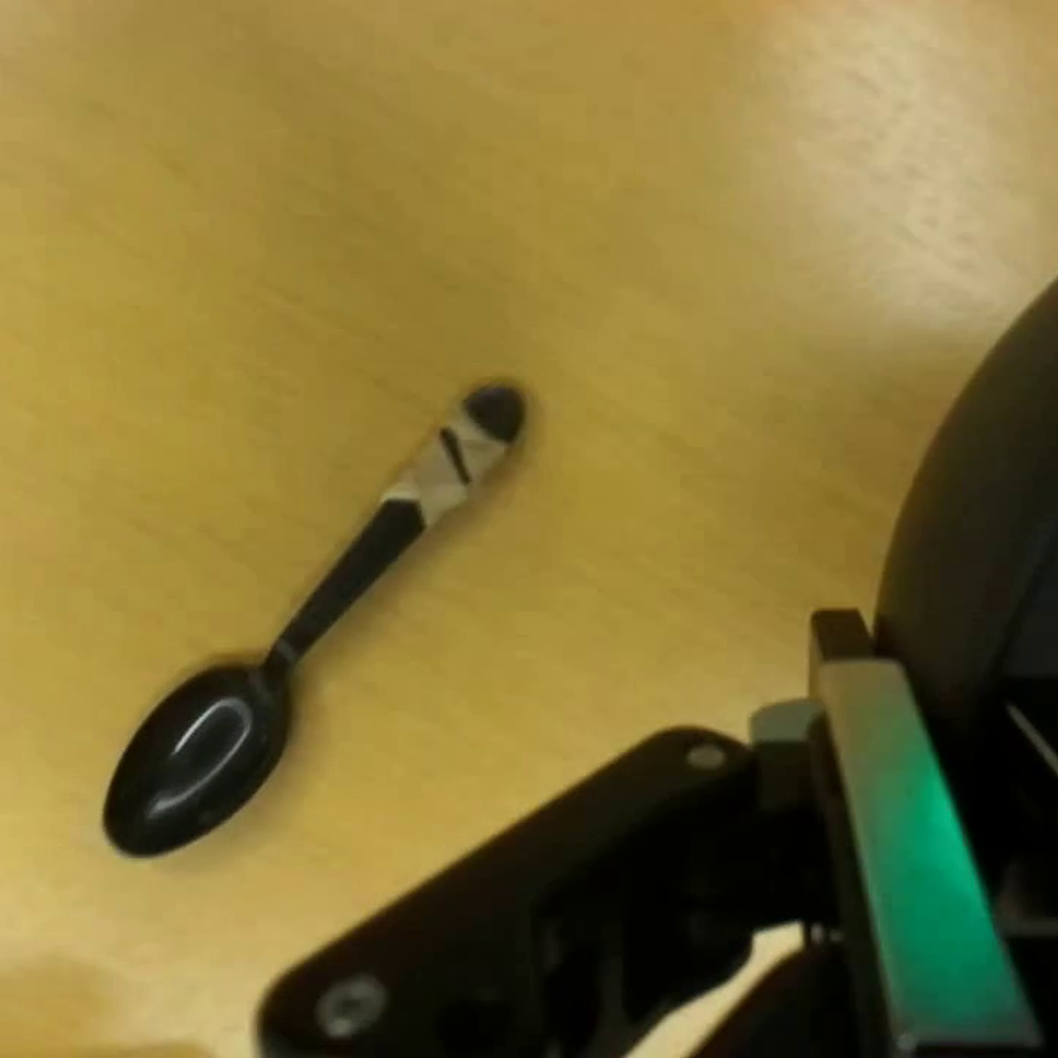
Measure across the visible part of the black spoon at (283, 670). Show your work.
True size ≈ 15.3 cm
Endpoints: (112, 842), (518, 436)
Size in the image = sqrt((518 - 112)^2 + (842 - 436)^2) = 574 px
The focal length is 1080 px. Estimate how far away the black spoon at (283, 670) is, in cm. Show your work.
Depth = focal length * true size / size in the image = 1080 * 15.3 / 574 = 28.8 cm
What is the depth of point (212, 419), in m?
0.297
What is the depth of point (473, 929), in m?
0.090
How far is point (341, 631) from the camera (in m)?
0.305
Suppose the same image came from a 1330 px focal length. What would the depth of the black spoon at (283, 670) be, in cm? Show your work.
Depth = focal length * true size / size in the image = 1330 * 15.3 / 574 = 35.5 cm
